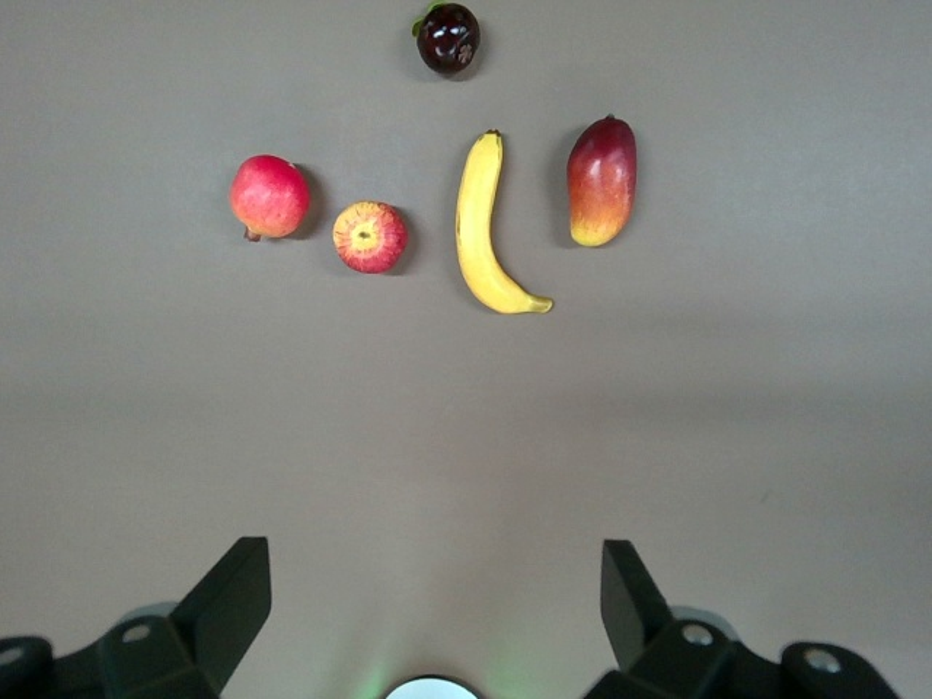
**Which sideways direction, right or left, would not bring the gripper nearer to the apple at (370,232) as the camera sees it?**
right

**Were the apple moved across to the gripper's other side, would it appear right of the gripper in the image?**
yes

